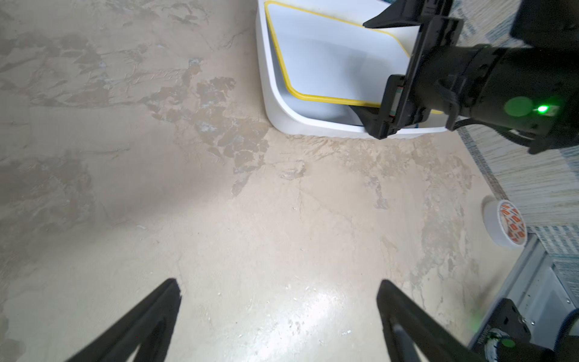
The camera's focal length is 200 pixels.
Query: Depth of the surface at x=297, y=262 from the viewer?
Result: 10.8 inches.
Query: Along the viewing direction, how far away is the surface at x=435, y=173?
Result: 16.7 inches.
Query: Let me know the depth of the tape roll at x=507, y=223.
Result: 17.4 inches.
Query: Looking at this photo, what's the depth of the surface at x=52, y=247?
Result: 7.8 inches.
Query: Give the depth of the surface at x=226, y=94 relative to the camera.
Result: 12.0 inches.
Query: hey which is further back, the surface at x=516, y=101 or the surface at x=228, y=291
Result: The surface at x=228, y=291.
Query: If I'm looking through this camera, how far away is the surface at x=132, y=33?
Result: 11.1 inches.
